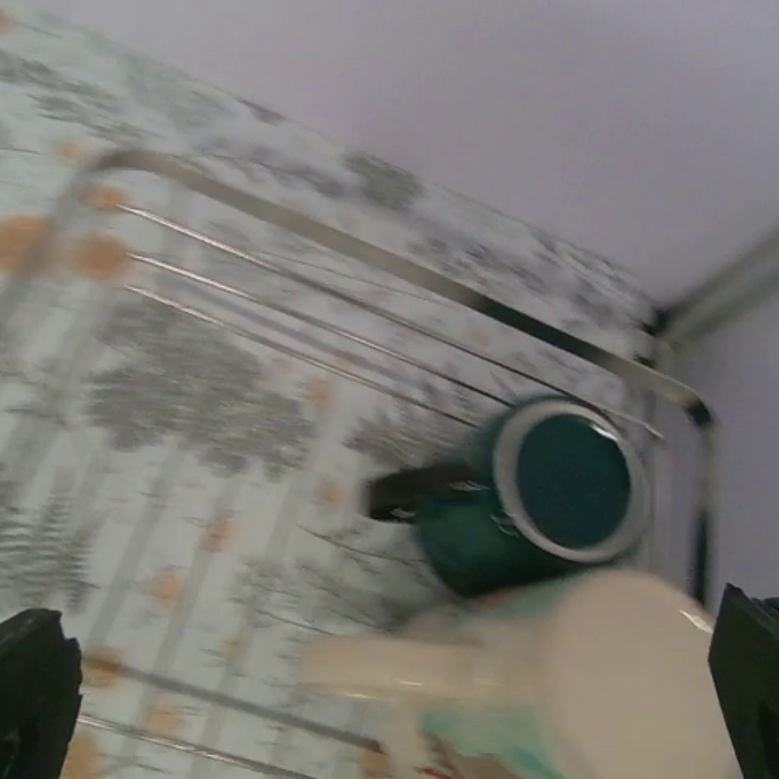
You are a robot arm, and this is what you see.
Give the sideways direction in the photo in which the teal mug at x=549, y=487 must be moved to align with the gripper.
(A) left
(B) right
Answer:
A
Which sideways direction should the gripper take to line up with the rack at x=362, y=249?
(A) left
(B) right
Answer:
A
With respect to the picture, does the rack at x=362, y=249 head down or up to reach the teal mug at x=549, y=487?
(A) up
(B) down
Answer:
B
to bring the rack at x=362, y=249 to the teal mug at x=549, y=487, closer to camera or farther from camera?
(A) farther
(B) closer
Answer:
B
